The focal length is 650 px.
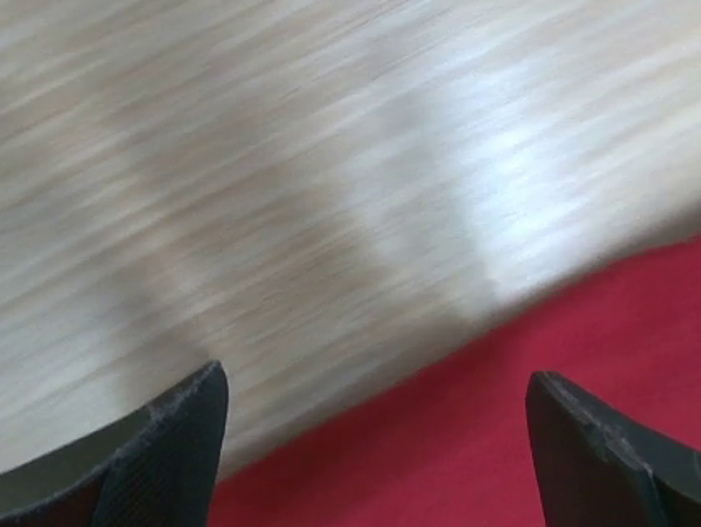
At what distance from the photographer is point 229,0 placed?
0.132 m

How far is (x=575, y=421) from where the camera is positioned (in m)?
0.107

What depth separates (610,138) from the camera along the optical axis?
0.503ft

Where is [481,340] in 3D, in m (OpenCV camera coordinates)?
(0.033, 0.019, 0.161)

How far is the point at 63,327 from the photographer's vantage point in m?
0.145

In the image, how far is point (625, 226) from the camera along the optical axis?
16.0cm

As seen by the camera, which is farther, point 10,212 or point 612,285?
point 612,285

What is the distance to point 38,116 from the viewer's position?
0.435 ft

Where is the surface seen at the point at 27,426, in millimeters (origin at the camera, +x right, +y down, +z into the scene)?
(-73, 37, 150)

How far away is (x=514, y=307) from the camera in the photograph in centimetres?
16.1

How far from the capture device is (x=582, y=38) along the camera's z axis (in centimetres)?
14.6

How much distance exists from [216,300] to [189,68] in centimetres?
4.9

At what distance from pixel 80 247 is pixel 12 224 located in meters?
0.013

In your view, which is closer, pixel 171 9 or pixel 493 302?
pixel 171 9

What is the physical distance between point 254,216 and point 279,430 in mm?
54

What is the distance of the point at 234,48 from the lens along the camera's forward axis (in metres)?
0.135

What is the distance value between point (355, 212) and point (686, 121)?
0.085m

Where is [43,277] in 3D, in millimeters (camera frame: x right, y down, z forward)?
(-64, 3, 141)

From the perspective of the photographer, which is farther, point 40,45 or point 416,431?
point 416,431

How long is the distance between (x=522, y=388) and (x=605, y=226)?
0.046 metres

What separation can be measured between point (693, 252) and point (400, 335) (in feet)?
0.253
